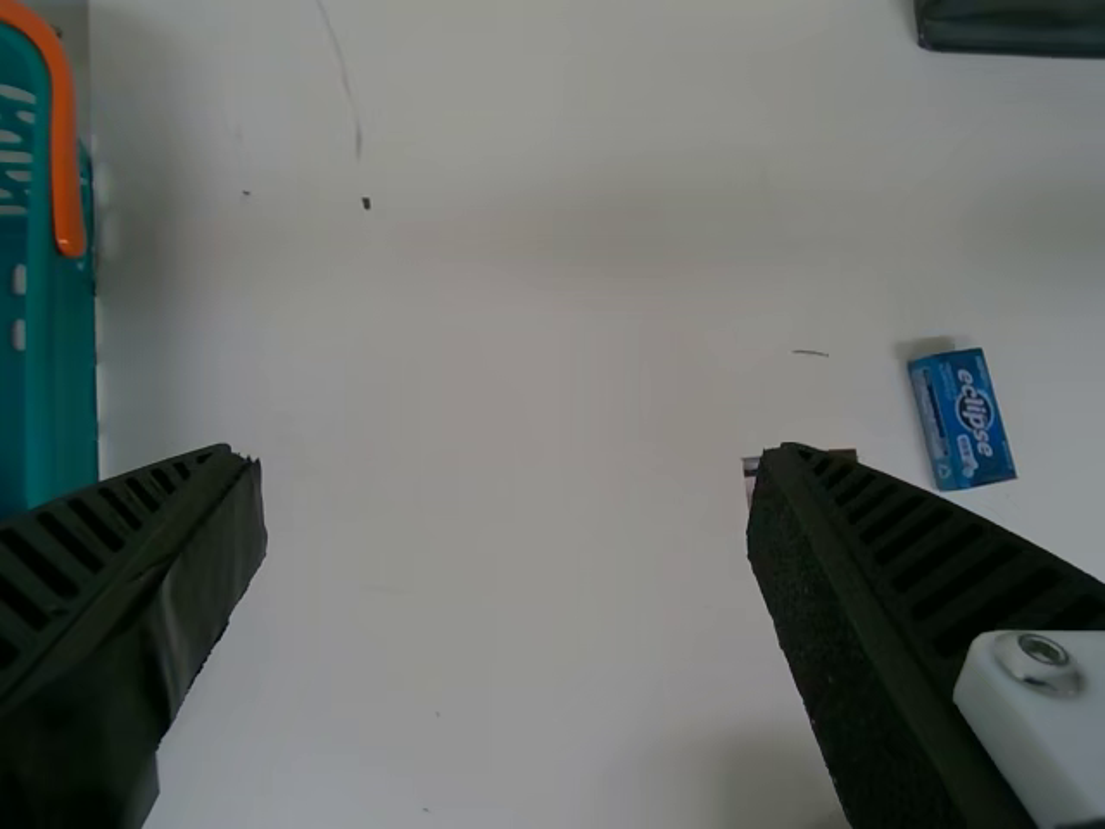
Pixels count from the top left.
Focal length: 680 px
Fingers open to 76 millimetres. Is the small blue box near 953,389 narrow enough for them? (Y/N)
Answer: Y.
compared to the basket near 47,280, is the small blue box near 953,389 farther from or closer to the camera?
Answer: farther
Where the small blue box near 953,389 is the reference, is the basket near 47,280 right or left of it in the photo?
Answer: left
